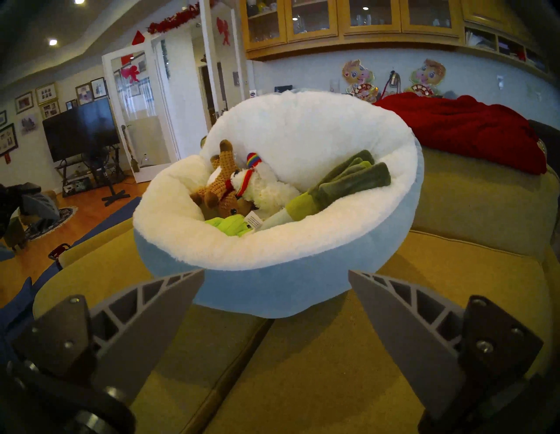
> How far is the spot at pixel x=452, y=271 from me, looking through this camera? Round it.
Approx. 37 centimetres
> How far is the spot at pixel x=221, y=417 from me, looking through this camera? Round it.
Approx. 23 centimetres
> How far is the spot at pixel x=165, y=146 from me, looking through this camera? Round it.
Approx. 325 centimetres
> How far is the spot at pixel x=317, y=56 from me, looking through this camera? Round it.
Approx. 175 centimetres
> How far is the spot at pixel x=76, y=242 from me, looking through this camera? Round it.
Approx. 180 centimetres
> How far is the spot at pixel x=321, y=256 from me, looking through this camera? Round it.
Approx. 20 centimetres
